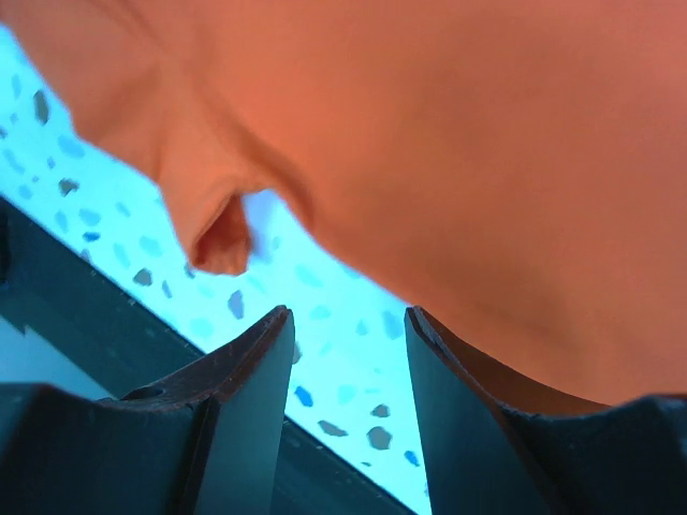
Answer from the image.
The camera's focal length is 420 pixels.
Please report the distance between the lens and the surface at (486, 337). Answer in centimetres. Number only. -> 18.3
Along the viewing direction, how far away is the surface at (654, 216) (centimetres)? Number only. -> 13.8
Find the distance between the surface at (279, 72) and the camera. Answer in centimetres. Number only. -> 17.1
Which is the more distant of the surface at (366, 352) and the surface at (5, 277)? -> surface at (5, 277)
